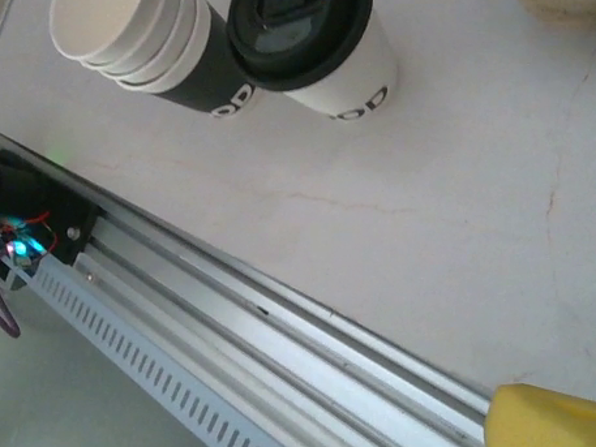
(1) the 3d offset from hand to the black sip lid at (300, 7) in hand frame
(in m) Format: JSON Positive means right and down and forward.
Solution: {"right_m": 0.037, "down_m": -0.053, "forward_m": 0.226}
